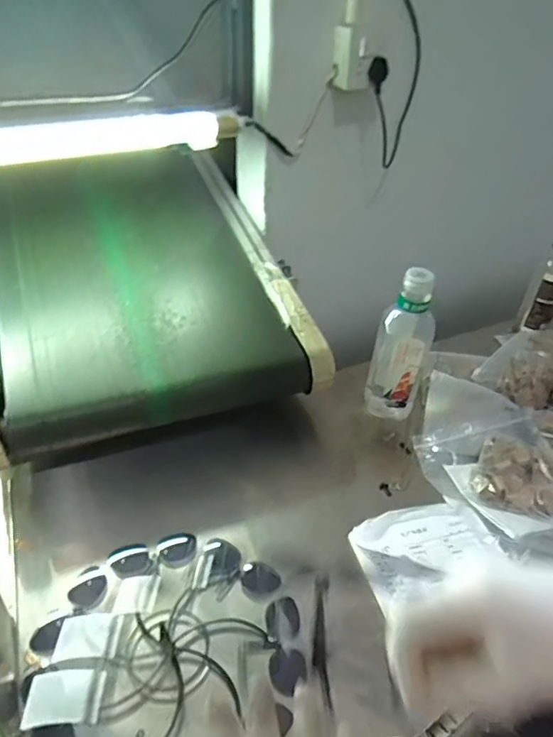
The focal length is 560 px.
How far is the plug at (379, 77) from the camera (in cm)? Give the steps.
Opposite edges: (385, 58), (374, 90)
Actual size ≈ 5.4 cm
Apparent size = √((385 - 374)² + (90 - 58)²) = 34 px
Distance = focal length × actual size / apparent size = 560 × 5.4 / 34 = 88.9 cm
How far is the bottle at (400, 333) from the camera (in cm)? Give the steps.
Opposite edges: (426, 268), (379, 417)
Actual size ≈ 23.5 cm
Apparent size = √((426 - 379)² + (417 - 268)²) = 156 px
Distance = focal length × actual size / apparent size = 560 × 23.5 / 156 = 84.4 cm
